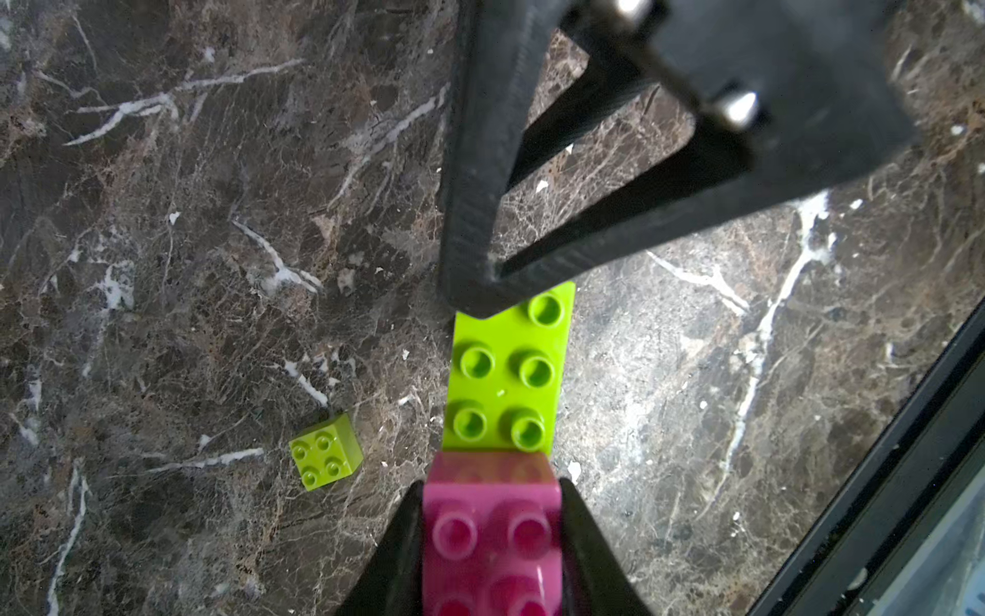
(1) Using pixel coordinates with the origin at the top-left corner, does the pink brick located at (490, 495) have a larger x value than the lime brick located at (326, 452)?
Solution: yes
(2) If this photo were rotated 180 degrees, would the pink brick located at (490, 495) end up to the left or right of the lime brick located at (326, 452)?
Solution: left
